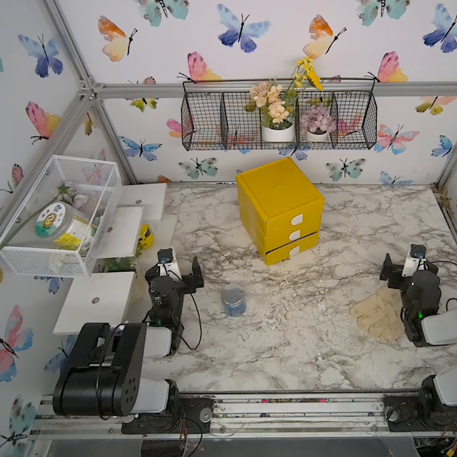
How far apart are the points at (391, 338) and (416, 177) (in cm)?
65.6
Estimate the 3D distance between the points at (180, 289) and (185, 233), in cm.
33.5
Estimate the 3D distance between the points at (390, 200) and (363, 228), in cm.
17.6
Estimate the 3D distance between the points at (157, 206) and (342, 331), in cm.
65.3
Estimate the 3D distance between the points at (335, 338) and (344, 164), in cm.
62.9
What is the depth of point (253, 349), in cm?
85.7
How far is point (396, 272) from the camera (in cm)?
84.0
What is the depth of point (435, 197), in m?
1.201
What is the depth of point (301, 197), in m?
0.898
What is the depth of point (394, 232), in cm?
110.0
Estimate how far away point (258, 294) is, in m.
0.954
